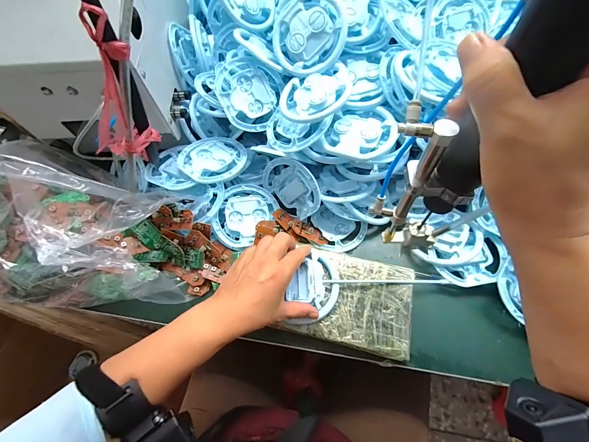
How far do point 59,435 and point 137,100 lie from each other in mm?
296

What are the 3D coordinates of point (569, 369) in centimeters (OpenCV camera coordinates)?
(15.1, 8.2, 15.3)

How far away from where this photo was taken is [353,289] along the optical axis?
386mm

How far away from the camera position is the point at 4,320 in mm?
769

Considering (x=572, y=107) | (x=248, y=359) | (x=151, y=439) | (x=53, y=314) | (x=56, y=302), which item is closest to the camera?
(x=572, y=107)

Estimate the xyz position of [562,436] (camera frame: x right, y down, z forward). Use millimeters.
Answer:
(130, 105, 135)

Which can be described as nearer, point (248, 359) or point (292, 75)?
point (292, 75)

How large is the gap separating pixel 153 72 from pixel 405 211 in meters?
0.37

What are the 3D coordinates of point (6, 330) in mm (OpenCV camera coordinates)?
(-816, 310, 786)

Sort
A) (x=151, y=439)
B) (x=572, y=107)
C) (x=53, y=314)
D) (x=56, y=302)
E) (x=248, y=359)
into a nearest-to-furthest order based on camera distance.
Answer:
1. (x=572, y=107)
2. (x=151, y=439)
3. (x=56, y=302)
4. (x=248, y=359)
5. (x=53, y=314)

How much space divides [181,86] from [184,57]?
0.04m

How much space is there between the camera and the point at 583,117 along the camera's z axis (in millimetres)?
122

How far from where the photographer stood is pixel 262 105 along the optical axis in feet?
1.38

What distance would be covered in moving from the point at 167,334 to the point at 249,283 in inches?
3.77

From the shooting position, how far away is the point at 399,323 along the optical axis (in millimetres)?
366

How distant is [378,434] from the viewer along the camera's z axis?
43.4 centimetres

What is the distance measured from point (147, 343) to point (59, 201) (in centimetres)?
27.0

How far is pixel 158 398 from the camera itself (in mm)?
262

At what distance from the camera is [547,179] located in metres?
0.13

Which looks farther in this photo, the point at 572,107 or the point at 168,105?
the point at 168,105

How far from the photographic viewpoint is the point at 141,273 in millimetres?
366

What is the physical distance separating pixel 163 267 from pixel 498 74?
450 millimetres
